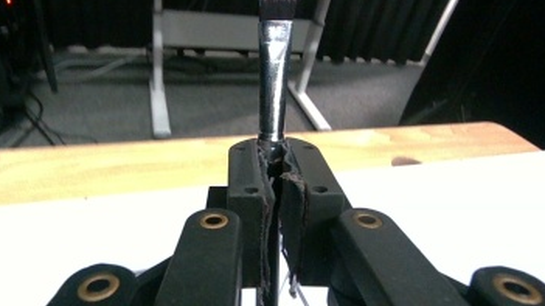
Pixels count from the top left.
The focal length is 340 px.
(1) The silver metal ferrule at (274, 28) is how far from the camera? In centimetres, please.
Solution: 9.3 cm.
